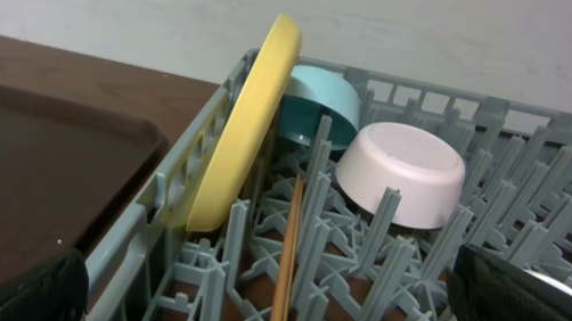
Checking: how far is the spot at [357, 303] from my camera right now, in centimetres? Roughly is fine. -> 29 cm
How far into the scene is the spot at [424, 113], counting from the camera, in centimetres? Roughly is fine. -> 51 cm
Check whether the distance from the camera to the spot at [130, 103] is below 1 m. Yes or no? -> yes
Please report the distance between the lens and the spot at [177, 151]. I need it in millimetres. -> 260 mm
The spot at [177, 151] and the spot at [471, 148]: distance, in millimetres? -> 427 mm
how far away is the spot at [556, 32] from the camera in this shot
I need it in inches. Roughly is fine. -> 20 in
